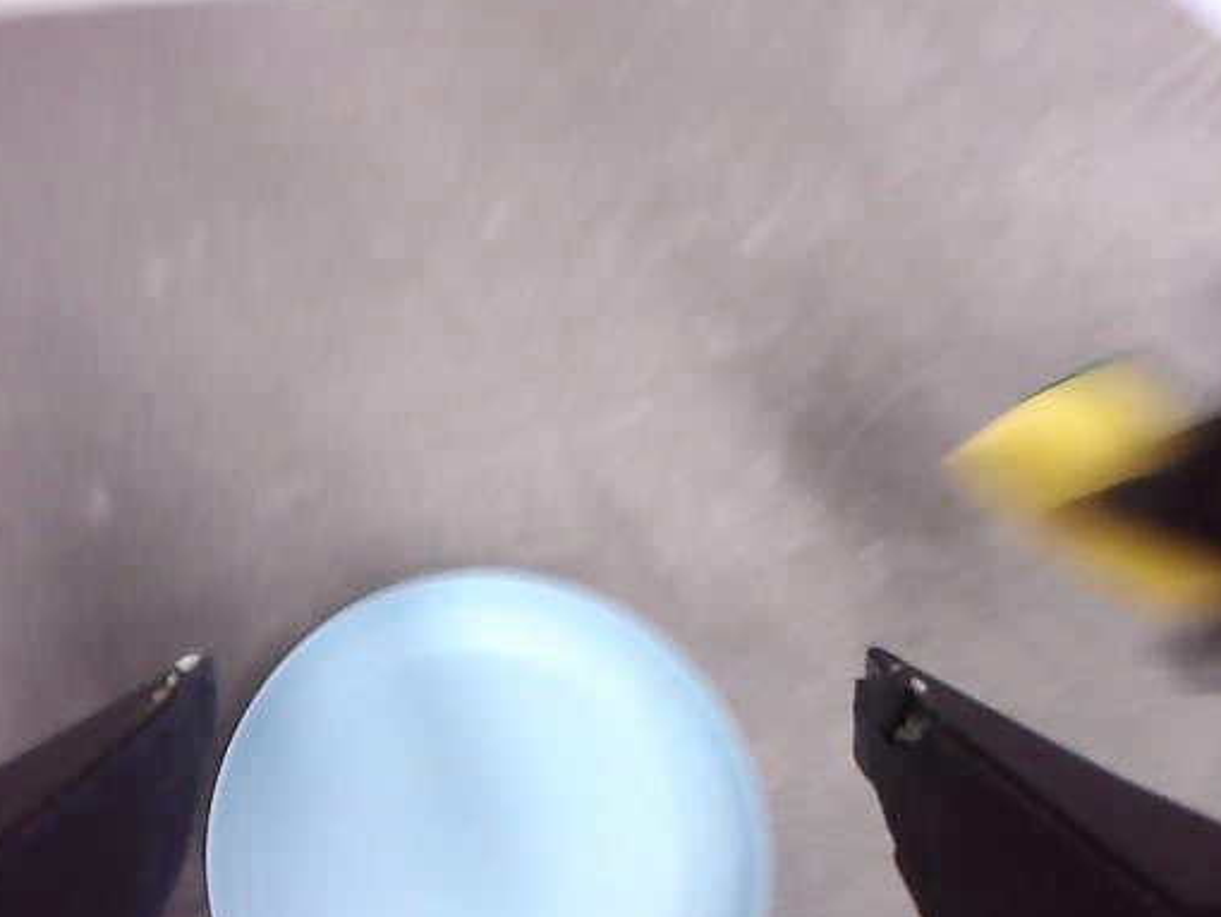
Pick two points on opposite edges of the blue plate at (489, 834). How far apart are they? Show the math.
Physical size ≈ 20.4 cm
Edge pixels: (211, 808), (760, 808)
Apparent size = 760 - 211 = 549 px
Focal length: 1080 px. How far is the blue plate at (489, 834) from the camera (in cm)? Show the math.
Distance = focal length × physical size / apparent size = 1080 × 20.4 / 549 = 40.1 cm
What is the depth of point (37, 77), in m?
0.610
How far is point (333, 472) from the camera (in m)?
0.501
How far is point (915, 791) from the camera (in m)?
0.116
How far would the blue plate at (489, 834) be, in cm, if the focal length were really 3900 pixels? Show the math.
Distance = focal length × physical size / apparent size = 3900 × 20.4 / 549 = 144.9 cm
